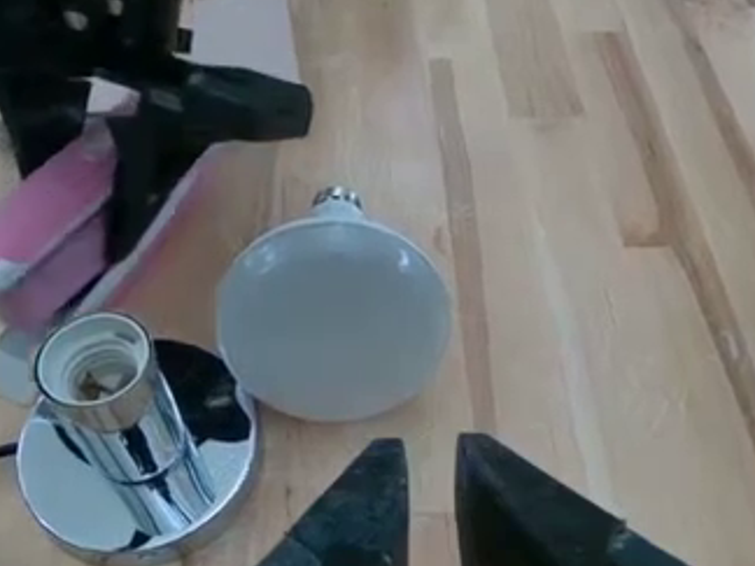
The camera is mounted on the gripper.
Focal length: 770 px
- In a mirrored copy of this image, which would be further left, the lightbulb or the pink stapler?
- the lightbulb
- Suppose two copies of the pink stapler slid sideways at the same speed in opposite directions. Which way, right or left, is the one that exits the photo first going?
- left
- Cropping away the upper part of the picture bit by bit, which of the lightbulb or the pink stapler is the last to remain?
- the lightbulb
